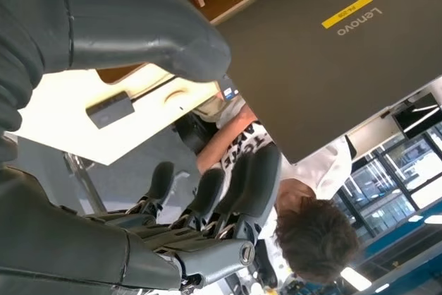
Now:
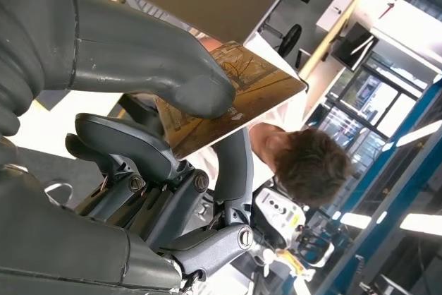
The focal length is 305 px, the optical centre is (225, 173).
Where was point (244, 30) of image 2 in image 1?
[302, 146]
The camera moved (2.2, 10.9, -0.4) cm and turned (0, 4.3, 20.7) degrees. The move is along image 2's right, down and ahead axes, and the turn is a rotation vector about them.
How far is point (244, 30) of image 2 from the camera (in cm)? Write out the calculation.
Match in image 1: (302, 146)
Lens distortion: small
With the camera's turn undone = (302, 146) rotated by (0, -4.3, -20.7) degrees = (264, 125)
Disparity in y = 125 − 30 = 95 px
Pixels from centre = 125 − 173 = -48 px
Depth = (focal length × move down − pixels from centre × move ahead) ÷ disparity = (305 × 10.9 − (-48) × (-0.4)) ÷ 95 = (3324.5 − 19.2) ÷ 95 = 3305.3 ÷ 95 = 34.8 cm
